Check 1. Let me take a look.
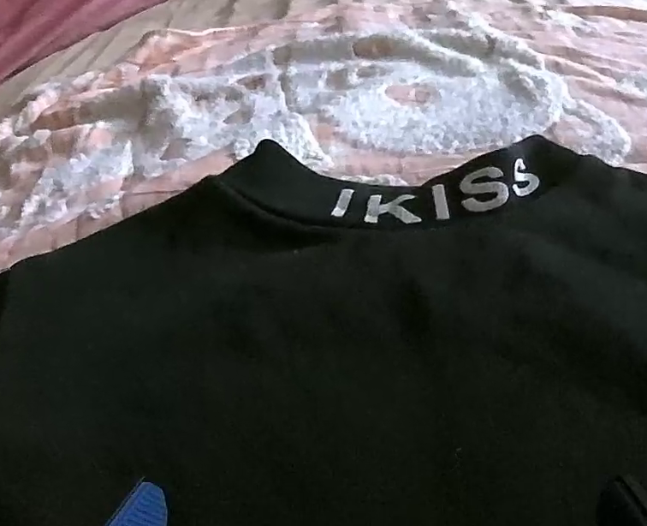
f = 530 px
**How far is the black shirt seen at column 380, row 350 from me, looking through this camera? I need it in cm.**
16.5 cm

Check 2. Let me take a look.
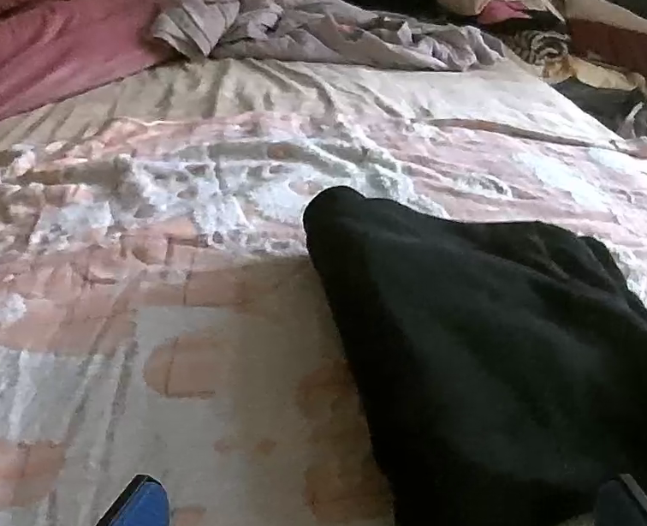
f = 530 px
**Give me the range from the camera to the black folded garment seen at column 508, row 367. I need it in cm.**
22.7 cm

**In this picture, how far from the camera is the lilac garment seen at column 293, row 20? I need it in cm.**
98.6 cm

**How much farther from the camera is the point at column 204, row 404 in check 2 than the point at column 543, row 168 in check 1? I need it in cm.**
4.8 cm

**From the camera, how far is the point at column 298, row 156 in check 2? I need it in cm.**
53.1 cm

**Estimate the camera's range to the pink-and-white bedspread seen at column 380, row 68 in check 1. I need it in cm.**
33.9 cm

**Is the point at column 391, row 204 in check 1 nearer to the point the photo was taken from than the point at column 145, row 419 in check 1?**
no

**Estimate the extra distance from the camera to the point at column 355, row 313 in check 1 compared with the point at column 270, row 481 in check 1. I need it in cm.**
4.0 cm

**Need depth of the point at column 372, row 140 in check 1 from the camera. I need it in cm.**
27.4 cm

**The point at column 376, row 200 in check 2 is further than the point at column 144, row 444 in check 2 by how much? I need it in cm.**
11.6 cm

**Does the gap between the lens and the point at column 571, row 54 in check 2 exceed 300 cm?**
no

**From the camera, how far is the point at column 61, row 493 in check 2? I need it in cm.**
21.4 cm

